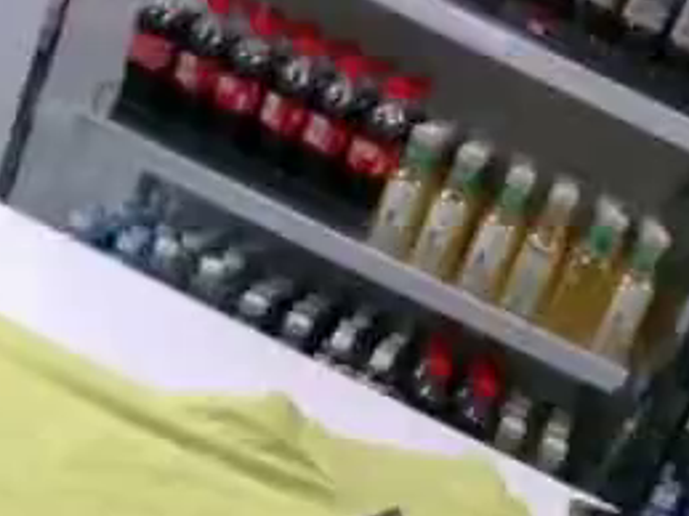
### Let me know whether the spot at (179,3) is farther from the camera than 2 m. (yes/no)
No

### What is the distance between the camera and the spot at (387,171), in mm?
1298 mm

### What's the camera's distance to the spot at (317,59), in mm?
1337 mm

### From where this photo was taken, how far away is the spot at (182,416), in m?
0.423 m

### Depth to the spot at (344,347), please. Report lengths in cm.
132.6 cm

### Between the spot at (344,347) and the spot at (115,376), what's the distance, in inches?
35.3 in

